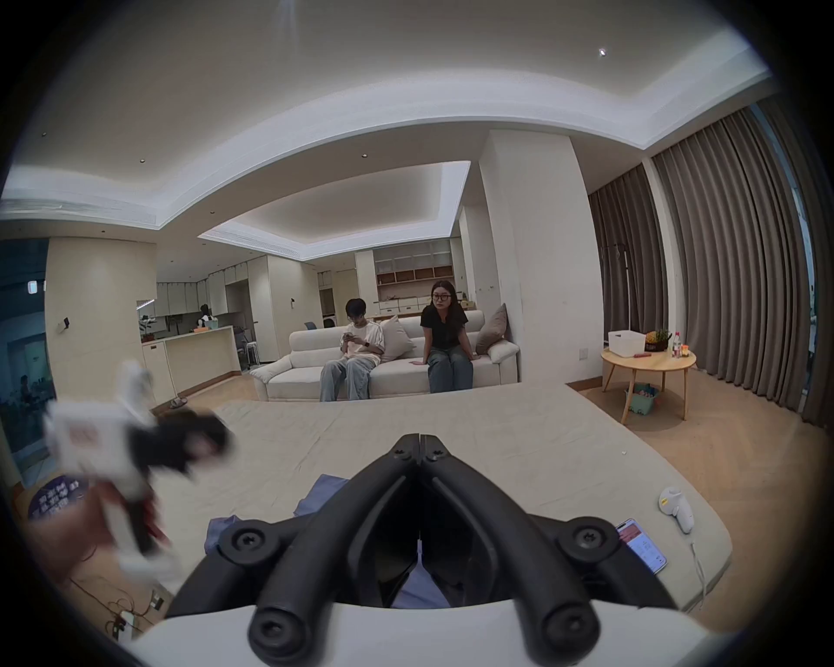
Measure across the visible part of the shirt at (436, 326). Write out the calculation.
True size ≈ 34.5 cm
Edges: (420, 323), (459, 331)
Size in pixels = √((459 − 420)² + (331 − 323)²) = 40 px
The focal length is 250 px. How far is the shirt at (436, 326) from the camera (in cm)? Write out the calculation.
Depth = focal length × true size ÷ size in pixels = 250 × 34.5 ÷ 40 = 215.6 cm
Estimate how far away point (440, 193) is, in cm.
368.9
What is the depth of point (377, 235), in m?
5.40
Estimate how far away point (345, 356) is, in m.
2.42
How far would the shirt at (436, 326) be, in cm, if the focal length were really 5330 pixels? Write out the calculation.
Depth = focal length × true size ÷ size in pixels = 5330 × 34.5 ÷ 40 = 4597.1 cm
